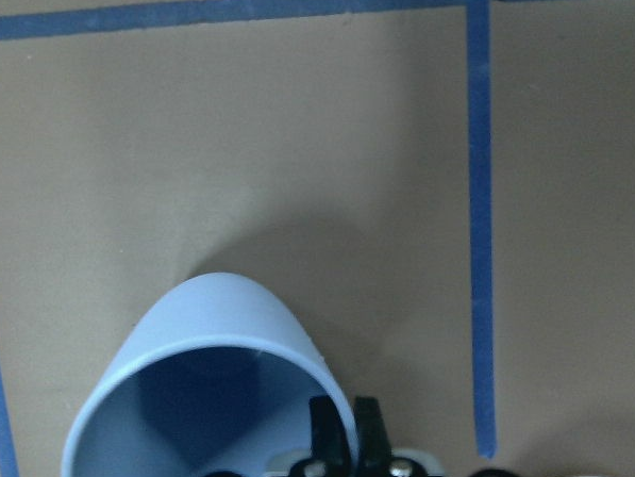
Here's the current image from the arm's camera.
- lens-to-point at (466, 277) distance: 22.8 cm.
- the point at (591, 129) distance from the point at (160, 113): 19.0 cm.
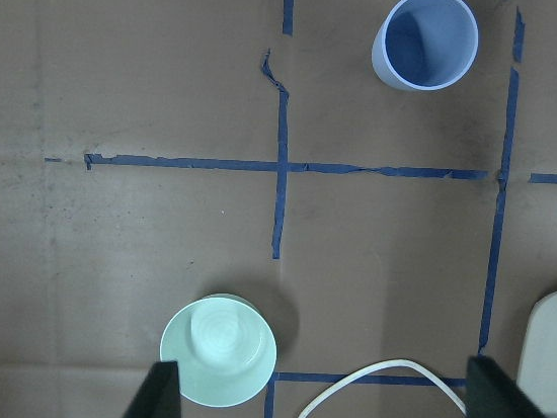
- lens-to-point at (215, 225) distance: 50.5 cm.
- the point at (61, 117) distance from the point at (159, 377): 42.6 cm.
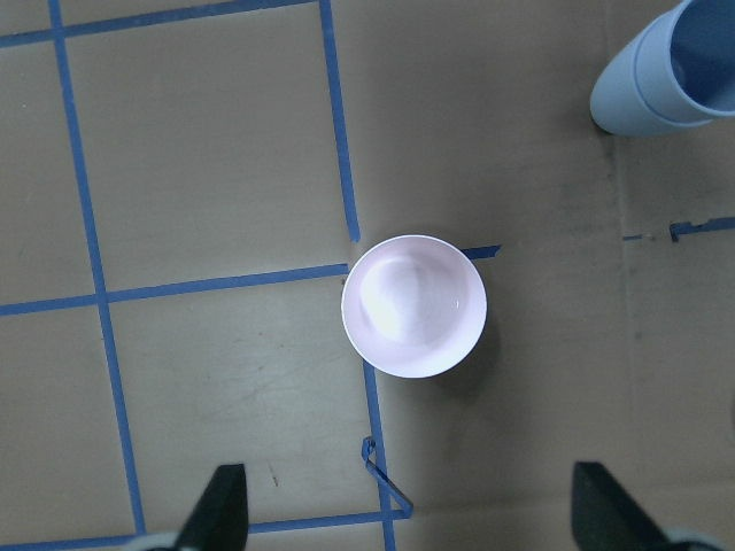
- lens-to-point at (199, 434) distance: 50.1 cm.
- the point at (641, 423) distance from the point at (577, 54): 33.3 cm.
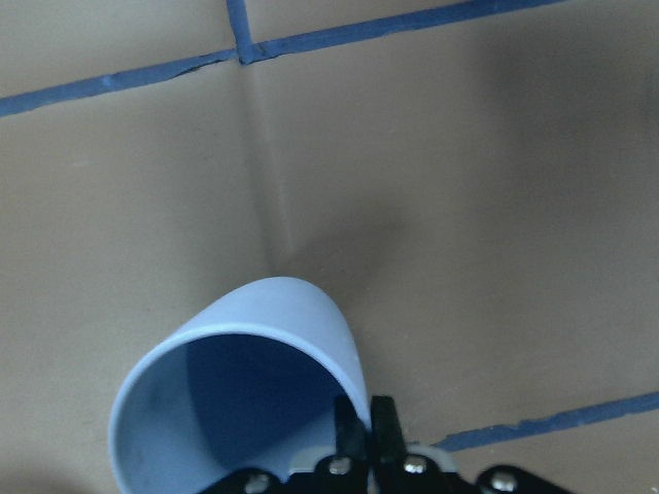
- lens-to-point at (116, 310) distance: 26.7 cm.
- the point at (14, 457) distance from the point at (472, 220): 29.2 cm.
